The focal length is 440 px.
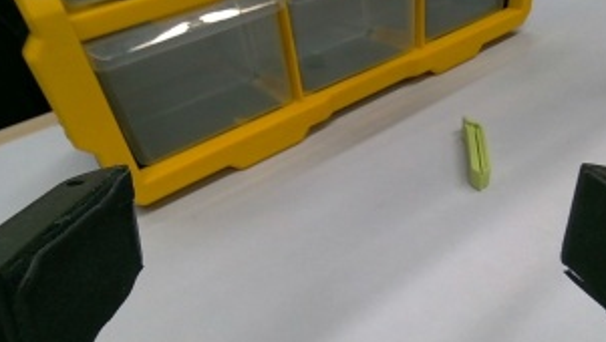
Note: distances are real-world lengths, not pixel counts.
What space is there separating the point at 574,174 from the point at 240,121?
0.21 m

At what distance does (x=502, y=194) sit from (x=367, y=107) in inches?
5.40

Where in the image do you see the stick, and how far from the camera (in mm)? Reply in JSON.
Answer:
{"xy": [476, 151], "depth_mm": 259}

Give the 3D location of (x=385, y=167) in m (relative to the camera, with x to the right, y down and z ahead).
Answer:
(0.053, -0.002, 0.277)

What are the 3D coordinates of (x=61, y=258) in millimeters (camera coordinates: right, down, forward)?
(-38, 14, 70)

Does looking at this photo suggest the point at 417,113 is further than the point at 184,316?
Yes

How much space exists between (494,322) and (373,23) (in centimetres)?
23.4

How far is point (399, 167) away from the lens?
0.28 m

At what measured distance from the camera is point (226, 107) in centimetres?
29.0

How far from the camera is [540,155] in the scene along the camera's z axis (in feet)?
0.86

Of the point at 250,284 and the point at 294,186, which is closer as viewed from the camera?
the point at 250,284

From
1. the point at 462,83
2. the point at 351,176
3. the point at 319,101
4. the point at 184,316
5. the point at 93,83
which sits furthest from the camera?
the point at 462,83

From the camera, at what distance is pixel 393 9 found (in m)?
0.33

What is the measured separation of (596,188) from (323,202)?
0.19 meters

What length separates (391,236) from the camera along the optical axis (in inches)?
8.93

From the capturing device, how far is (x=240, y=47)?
28.0 centimetres

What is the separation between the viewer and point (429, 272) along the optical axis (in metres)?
0.20

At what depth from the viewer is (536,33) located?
1.379ft
